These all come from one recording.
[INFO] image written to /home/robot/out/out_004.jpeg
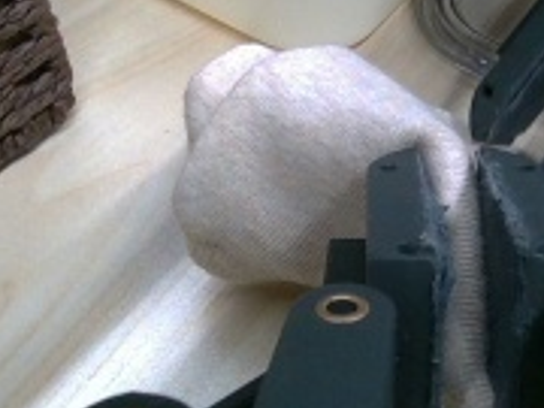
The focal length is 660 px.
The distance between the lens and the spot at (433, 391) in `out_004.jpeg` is 80 millimetres.
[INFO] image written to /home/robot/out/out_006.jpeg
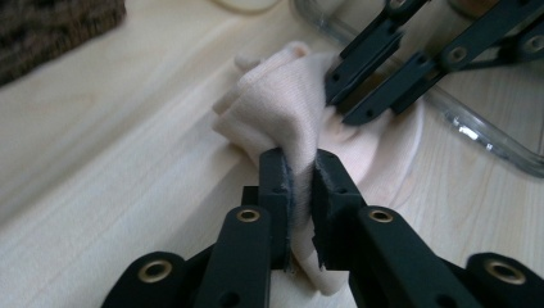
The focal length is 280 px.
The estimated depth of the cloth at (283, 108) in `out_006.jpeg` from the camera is 81 millimetres.
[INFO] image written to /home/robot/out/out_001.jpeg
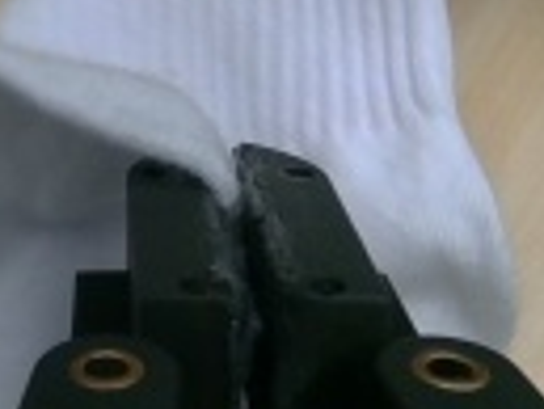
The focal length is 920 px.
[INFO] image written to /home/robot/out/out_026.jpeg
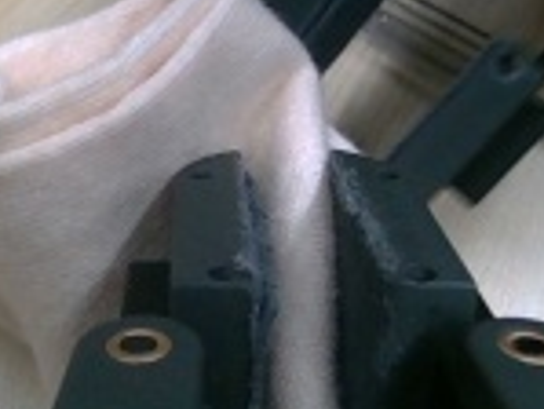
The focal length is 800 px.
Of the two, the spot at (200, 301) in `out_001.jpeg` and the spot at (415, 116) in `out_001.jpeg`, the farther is the spot at (415, 116) in `out_001.jpeg`.
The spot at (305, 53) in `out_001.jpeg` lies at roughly 137 millimetres from the camera.
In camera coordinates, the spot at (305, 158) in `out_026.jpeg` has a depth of 93 millimetres.
